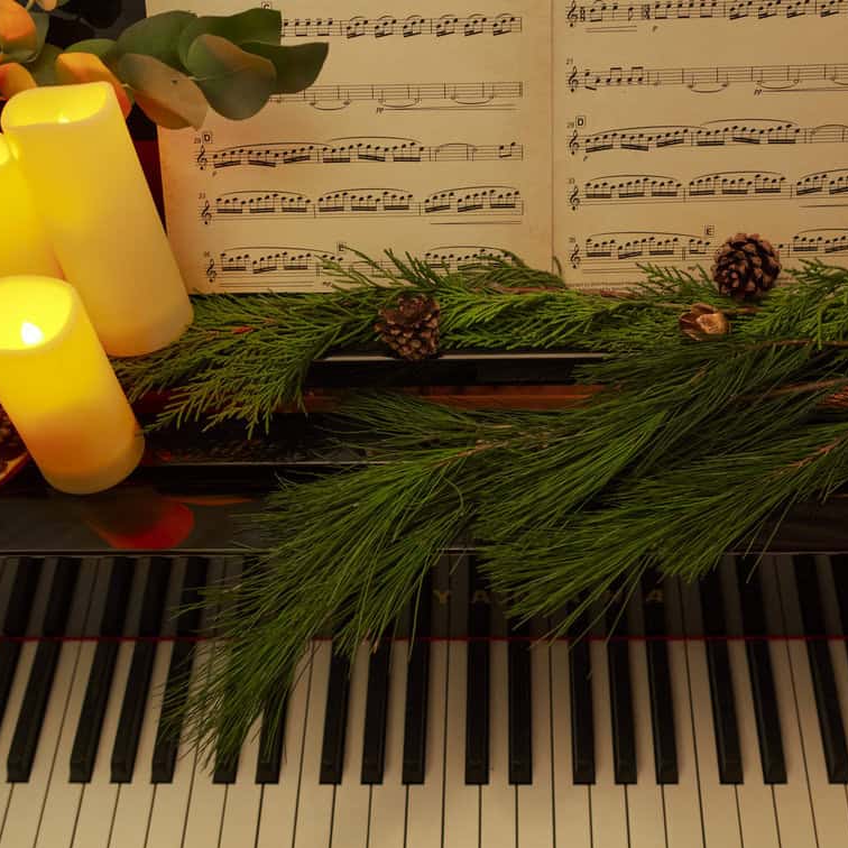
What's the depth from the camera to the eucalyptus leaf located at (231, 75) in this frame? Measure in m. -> 0.827 metres
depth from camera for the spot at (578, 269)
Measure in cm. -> 90.9 centimetres
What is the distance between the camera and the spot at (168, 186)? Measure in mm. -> 909 millimetres
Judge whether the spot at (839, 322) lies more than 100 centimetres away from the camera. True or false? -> false
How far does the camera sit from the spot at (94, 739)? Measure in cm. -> 91.8 centimetres
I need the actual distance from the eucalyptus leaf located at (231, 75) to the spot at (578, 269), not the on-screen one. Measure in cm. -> 25.8 centimetres
